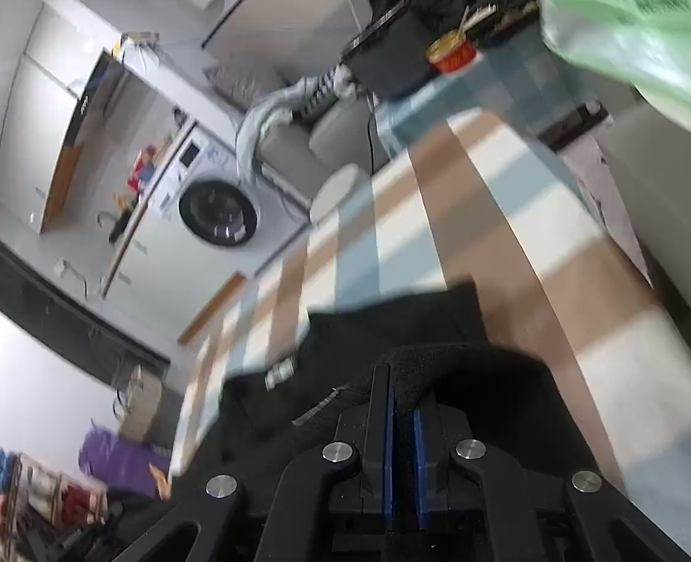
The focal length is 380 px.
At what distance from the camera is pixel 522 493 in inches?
2.34

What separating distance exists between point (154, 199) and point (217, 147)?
63.2 cm

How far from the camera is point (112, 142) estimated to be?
2505 mm

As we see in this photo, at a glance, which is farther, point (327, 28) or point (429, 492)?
point (327, 28)

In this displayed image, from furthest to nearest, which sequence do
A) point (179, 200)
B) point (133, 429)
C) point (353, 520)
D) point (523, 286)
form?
point (179, 200) > point (133, 429) > point (523, 286) > point (353, 520)

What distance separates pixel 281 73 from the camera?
7.281 feet

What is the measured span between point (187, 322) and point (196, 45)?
2247 mm

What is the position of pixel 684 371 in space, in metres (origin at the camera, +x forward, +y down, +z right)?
(0.116, 0.042, 0.156)

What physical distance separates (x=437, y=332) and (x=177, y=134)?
2.394 m

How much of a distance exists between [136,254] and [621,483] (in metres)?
3.148

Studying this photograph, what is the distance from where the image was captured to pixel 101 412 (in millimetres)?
1844

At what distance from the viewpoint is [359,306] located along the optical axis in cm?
34.4

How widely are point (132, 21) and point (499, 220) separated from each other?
2.648m

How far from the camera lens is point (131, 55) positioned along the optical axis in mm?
1689

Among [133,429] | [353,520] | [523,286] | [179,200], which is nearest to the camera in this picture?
[353,520]

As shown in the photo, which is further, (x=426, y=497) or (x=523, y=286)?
(x=523, y=286)

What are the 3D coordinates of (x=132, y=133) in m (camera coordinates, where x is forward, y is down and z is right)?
(2.475, -1.158, -1.735)

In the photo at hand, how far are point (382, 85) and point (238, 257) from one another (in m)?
1.864

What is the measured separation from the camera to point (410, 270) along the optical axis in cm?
33.2

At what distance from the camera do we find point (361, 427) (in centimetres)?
9.1

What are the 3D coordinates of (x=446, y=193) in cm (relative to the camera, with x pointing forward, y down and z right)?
(36.2, -8.9, 10.1)

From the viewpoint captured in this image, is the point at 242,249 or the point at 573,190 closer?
the point at 573,190

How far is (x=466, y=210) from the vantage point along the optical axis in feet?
1.051
